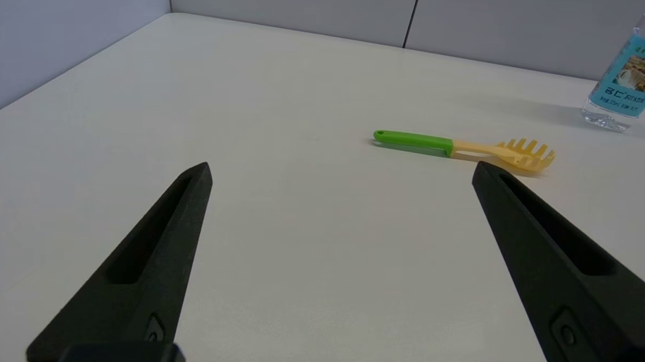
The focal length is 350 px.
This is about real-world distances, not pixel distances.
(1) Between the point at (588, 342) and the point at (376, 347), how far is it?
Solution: 131 mm
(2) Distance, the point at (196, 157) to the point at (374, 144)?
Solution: 167 mm
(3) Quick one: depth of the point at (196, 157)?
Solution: 292 mm
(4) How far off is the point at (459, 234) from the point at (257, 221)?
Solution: 151 mm
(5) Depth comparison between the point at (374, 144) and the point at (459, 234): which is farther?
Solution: The point at (374, 144)
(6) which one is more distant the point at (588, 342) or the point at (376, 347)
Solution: The point at (376, 347)
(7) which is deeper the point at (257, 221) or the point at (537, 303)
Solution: The point at (257, 221)
